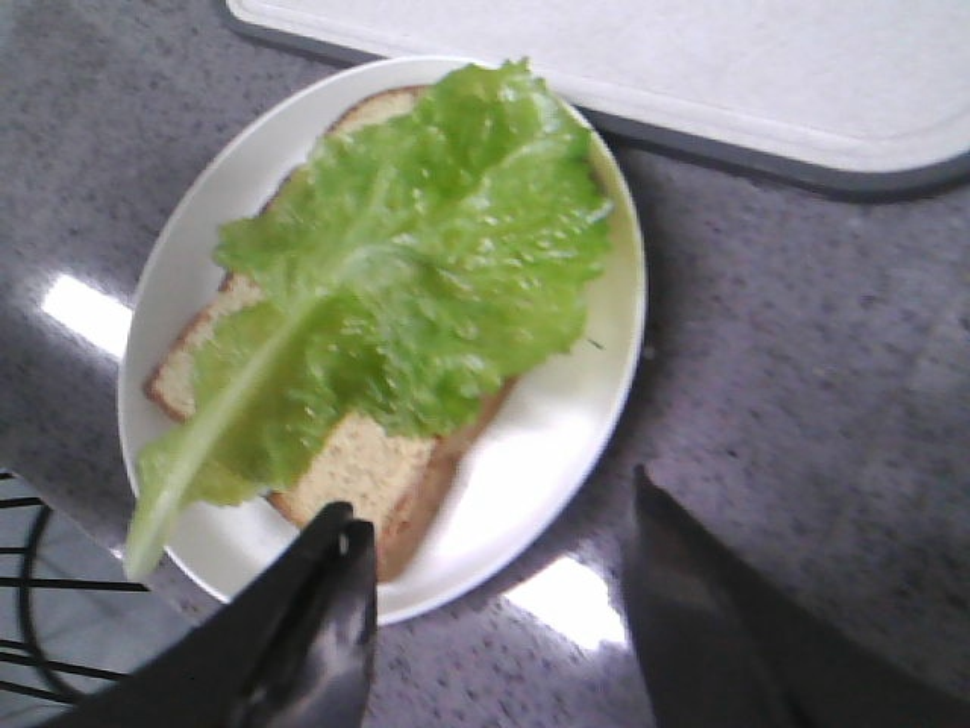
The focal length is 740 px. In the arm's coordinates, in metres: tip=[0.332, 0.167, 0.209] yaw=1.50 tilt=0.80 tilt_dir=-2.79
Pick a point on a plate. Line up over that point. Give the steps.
Plate: at (540, 448)
Spot straight below the gripper: (636, 578)
Offset right in the picture ~ -0.023 m
Offset up in the picture ~ 0.035 m
Picture right, in the arm's axes = (cos(yaw), sin(yaw)) = (cos(1.50), sin(1.50)) = (0.071, 0.997)
Picture up, in the arm's axes = (-sin(yaw), cos(yaw)) = (-0.997, 0.071)
Move = offset right * picture right + offset up * picture up = -0.023 * (0.071, 0.997) + 0.035 * (-0.997, 0.071) = (-0.037, -0.020) m
Target = tip + move = (0.332, 0.167) + (-0.037, -0.020) = (0.295, 0.147) m
Distance to move = sqrt((-0.037)**2 + (-0.020)**2) = 0.042 m
Already lined up (within 0.02 m)? 0.042 >= 0.02, so no
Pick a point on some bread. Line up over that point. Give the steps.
Bread: at (396, 478)
Spot straight below the gripper: (636, 578)
Offset right in the picture ~ -0.060 m
Offset up in the picture ~ 0.028 m
Picture right, in the arm's axes = (cos(yaw), sin(yaw)) = (cos(1.50), sin(1.50)) = (0.071, 0.997)
Picture up, in the arm's axes = (-sin(yaw), cos(yaw)) = (-0.997, 0.071)
Move = offset right * picture right + offset up * picture up = -0.060 * (0.071, 0.997) + 0.028 * (-0.997, 0.071) = (-0.032, -0.058) m
Target = tip + move = (0.332, 0.167) + (-0.032, -0.058) = (0.300, 0.109) m
Distance to move = sqrt((-0.032)**2 + (-0.058)**2) = 0.066 m
Already lined up (within 0.02 m)? 0.066 >= 0.02, so no
